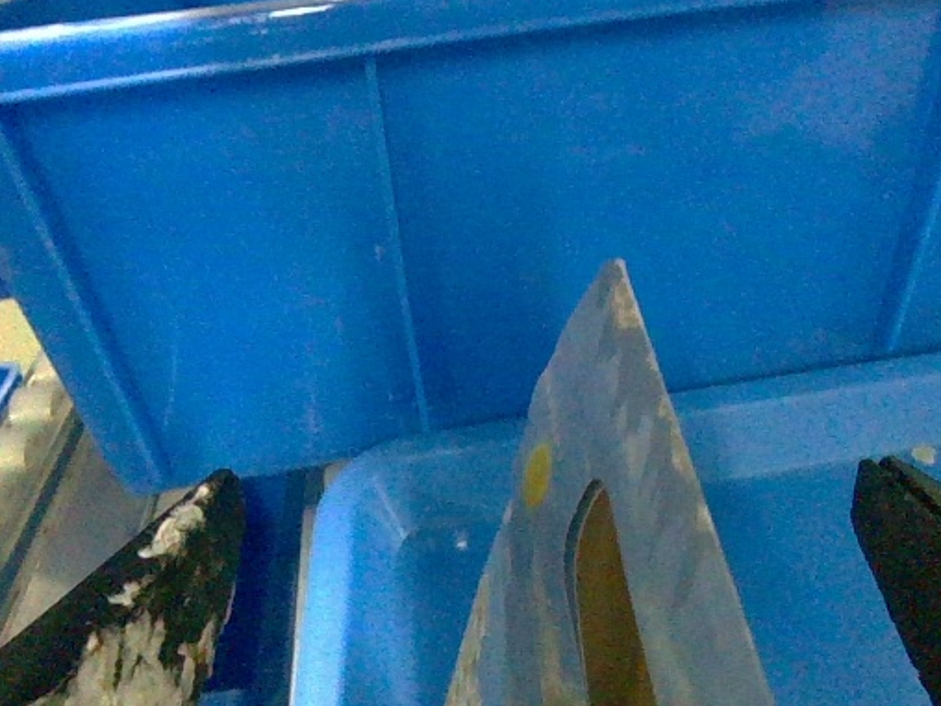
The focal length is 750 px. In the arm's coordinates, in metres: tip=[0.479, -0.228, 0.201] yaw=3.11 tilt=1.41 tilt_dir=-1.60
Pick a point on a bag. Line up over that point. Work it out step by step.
Bag: pixel (621, 495)
Going straight down, the gripper lands at: (556, 672)
Offset right in the image ≈ 0.012 m
Offset up in the image ≈ 0.009 m
Image right, in the arm's axes = (cos(yaw), sin(yaw)) = (cos(3.11), sin(3.11)) = (-1.000, 0.032)
Image up, in the arm's axes = (-sin(yaw), cos(yaw)) = (-0.032, -1.000)
Move = offset right × image right + offset up × image up = 0.012 × (-1.000, 0.032) + 0.009 × (-0.032, -1.000) = (-0.012, -0.009) m
Goal = tip + move = (0.479, -0.228) + (-0.012, -0.009) = (0.467, -0.237) m
Distance to move = √((-0.012)² + (-0.009)²) = 0.015 m
Lined up before moving (within 0.02 m)? 0.015 < 0.02, so yes
